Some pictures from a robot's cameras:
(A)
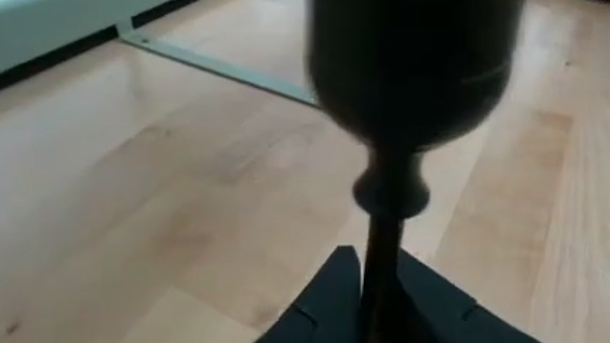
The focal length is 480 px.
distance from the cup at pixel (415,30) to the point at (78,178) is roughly 239 mm
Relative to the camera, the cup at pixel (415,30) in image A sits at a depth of 62 mm.
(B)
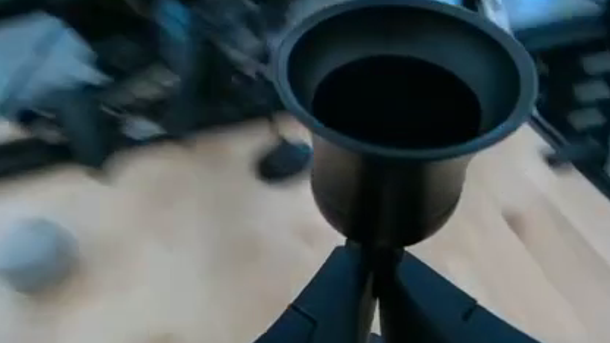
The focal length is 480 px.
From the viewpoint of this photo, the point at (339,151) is 71 mm away.
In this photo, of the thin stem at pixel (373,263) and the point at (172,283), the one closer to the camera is the thin stem at pixel (373,263).
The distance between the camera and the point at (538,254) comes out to 361 mm.
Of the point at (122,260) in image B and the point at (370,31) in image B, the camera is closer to the point at (370,31) in image B.
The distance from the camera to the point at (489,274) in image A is 216 mm.
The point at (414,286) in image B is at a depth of 81 mm.
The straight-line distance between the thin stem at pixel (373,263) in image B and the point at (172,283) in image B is 342 mm.
